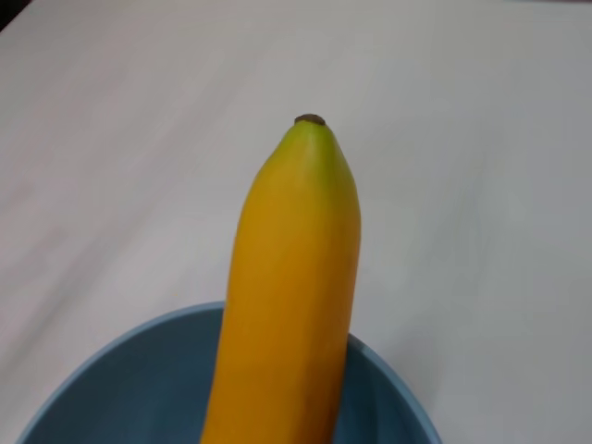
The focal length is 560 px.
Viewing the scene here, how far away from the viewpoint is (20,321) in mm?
357

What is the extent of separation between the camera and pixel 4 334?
1.162 feet

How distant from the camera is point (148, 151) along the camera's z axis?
430 mm

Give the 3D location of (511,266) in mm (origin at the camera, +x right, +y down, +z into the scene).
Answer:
(111, 23, 300)

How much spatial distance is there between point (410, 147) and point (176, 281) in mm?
172

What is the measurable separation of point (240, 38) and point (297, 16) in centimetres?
5.2

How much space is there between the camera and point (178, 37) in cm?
51.7

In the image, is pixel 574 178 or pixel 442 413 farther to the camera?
pixel 574 178

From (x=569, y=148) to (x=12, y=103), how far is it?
472mm

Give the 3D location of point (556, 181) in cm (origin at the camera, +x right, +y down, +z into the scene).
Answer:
(14.5, -2.4, 32.3)

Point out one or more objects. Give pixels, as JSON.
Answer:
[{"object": "bowl", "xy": [140, 389]}, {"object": "banana", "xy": [291, 296]}]

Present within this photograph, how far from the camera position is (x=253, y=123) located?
1.376 ft

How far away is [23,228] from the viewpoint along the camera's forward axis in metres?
0.412

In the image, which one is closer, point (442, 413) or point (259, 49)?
point (442, 413)

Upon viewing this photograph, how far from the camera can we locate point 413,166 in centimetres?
35.6

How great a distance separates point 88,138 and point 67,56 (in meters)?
0.140

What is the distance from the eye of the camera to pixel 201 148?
418 mm

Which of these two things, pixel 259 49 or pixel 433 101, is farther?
pixel 259 49
